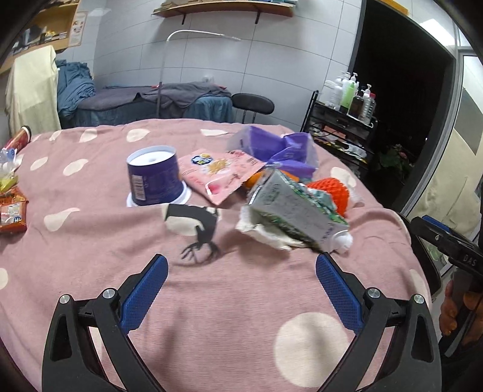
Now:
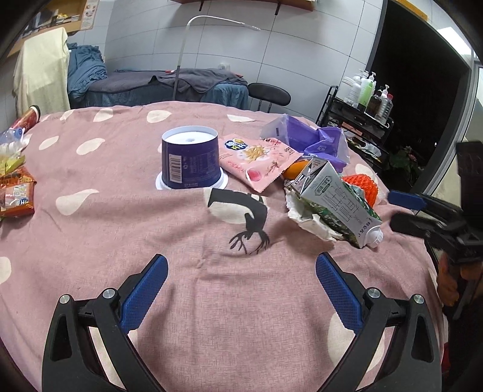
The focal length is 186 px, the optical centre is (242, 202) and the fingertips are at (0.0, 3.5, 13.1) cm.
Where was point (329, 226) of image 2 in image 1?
[286, 234]
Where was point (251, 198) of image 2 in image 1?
[205, 211]
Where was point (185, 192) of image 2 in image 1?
[146, 208]
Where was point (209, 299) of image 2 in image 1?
[161, 304]
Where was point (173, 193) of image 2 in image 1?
[136, 209]
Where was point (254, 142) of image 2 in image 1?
[220, 155]
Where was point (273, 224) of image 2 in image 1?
[223, 235]
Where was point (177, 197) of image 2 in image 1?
[139, 213]
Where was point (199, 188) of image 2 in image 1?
[158, 205]
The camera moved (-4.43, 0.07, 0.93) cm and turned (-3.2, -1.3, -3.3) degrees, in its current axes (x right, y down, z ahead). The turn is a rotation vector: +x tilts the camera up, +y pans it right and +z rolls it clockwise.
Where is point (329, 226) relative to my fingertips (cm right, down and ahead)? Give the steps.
Same point in image 1: (286, 234)
Lens distortion: too large to triangulate
Depth ≈ 18.6 cm
Right of the camera ≈ 9.5 cm
Down from the camera ≈ 2.6 cm
Offset = (right, down, depth) - fingertips = (9.5, 2.6, 18.6) - (0.0, 3.5, 13.1) = (9.5, -0.9, 5.5) cm
If I closed now, would that point be between the fingertips? no
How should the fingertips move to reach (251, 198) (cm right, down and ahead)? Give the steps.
Same point in image 1: (205, 211)
Lens distortion: small
Corrected for the turn = (205, 211) rotated by (3.2, 1.3, 3.3) degrees = (209, 199)
Shift in x = 209 - 251 = -42 px
Pixels from centre = 209 - 242 = -33 px
Depth = (focal length · move right - pixels from centre · move ahead) / shift = (186 · (-4.43) - (-33) · 0.93) / (-42) = (-823.98 - (-30.69)) / (-42) = -793.29 / (-42) = 18.9 cm
Right of the camera = (x - centre x) · depth / focal length = (251 - 242) · 18.9 / 186 = 0.9 cm
Down from the camera = (y - centre y) · depth / focal length = (198 - 202) · 18.9 / 186 = -0.4 cm
Offset = (right, down, depth) - fingertips = (0.9, -0.4, 18.9) - (0.0, 3.5, 13.1) = (0.9, -3.9, 5.8) cm
If I closed now, would that point be between the fingertips? no
